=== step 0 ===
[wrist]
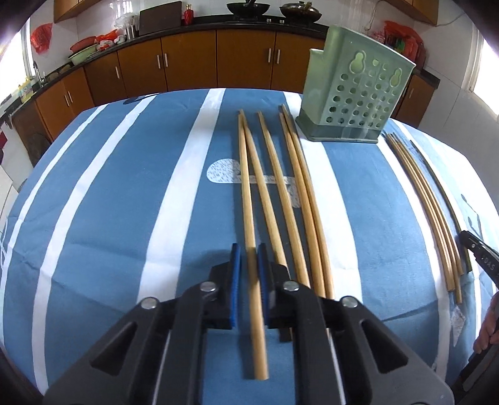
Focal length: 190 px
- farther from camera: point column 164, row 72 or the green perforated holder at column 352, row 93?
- point column 164, row 72
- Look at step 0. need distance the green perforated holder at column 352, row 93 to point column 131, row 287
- 276 millimetres
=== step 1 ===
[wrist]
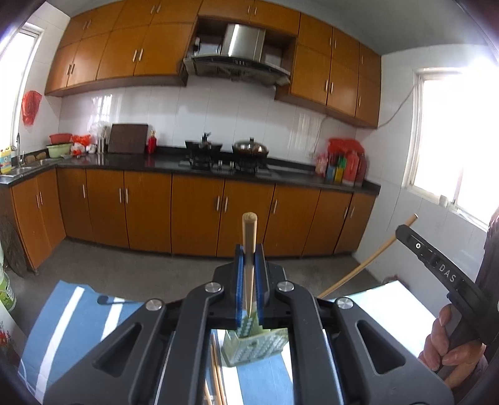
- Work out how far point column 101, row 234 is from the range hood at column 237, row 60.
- 1799 millimetres
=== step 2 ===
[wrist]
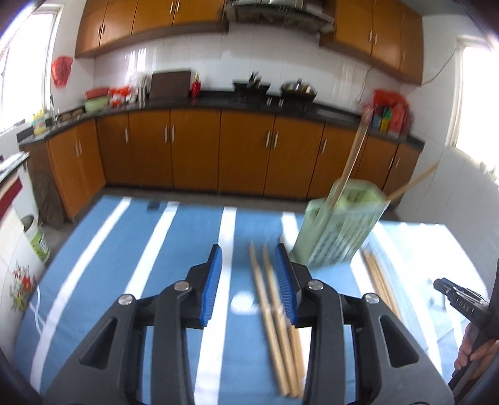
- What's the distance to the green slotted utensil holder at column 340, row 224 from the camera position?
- 250 millimetres
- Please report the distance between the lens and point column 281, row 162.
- 1438 millimetres
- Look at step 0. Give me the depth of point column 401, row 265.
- 124 millimetres
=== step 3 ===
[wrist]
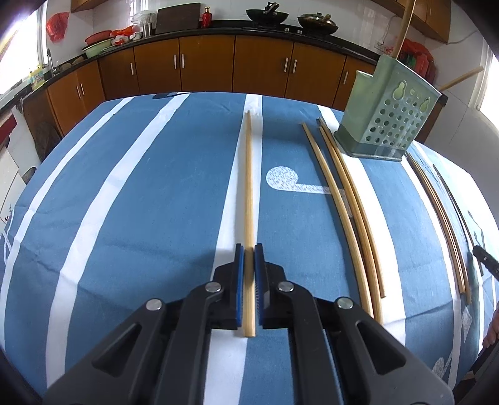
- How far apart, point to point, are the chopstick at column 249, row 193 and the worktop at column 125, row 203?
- 113 millimetres
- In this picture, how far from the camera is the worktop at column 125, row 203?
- 147 millimetres
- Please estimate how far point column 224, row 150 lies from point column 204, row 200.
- 70 millimetres
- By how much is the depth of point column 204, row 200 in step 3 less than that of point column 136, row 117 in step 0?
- 86 millimetres
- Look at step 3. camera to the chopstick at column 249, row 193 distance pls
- 163 millimetres
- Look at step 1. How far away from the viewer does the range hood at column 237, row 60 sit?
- 1137 millimetres
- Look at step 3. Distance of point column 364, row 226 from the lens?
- 151 millimetres
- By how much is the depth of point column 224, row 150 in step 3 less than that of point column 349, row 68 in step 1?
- 1164 millimetres
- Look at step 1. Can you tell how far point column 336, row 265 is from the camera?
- 1736 millimetres
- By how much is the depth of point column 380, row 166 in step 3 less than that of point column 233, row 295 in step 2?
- 43 millimetres
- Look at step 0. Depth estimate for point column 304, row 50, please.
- 925 millimetres
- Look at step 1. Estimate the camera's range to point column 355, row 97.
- 1488 millimetres
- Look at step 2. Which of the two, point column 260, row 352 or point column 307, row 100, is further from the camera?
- point column 307, row 100
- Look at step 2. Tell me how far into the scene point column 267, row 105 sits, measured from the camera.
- 1295 millimetres
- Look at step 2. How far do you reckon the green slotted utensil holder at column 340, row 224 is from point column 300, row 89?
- 1402 millimetres
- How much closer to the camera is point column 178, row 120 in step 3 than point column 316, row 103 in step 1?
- 1266 millimetres
